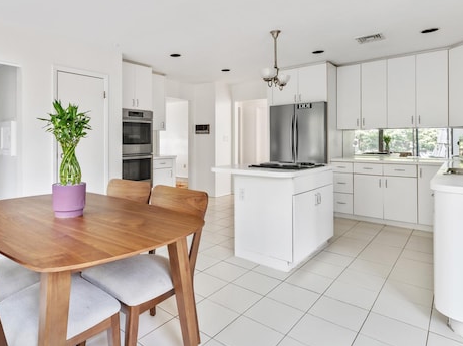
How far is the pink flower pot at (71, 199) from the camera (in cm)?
155.2
